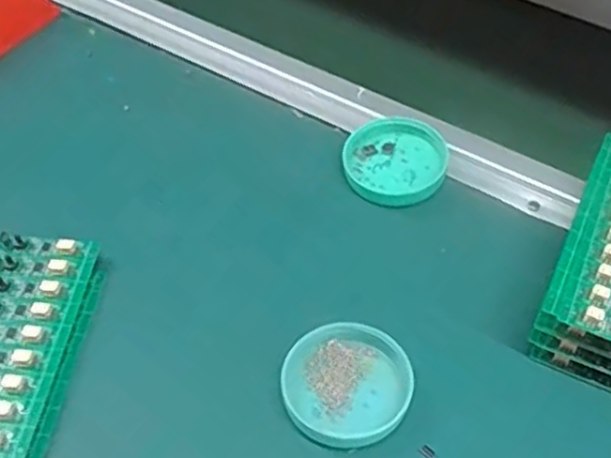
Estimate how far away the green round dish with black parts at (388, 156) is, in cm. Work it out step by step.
Edges: (340, 158), (449, 158)
Real size: about 7.1 cm
Size in pixels = 449 - 340 = 109 px
Focal length: about 700 px
Depth = focal length * real size / size in pixels = 700 * 7.1 / 109 = 45.6 cm
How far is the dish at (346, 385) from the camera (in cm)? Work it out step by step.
Edges: (279, 385), (414, 385)
Real size: about 6.8 cm
Size in pixels = 414 - 279 = 135 px
Depth = focal length * real size / size in pixels = 700 * 6.8 / 135 = 35.3 cm
